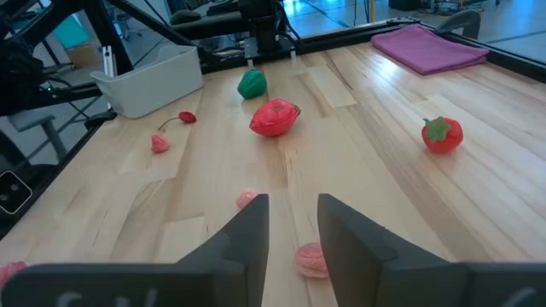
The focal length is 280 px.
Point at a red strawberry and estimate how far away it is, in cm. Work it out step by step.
Position in the image: (442, 130)
Edges: (442, 117), (442, 153)
Size in pixels = 153 - 117 = 36 px
Real size ~ 3.9 cm
Depth = focal length * real size / size in pixels = 280 * 3.9 / 36 = 30.3 cm
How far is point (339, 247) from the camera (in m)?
0.081
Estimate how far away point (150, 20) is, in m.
0.617
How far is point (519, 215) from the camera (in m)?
0.230
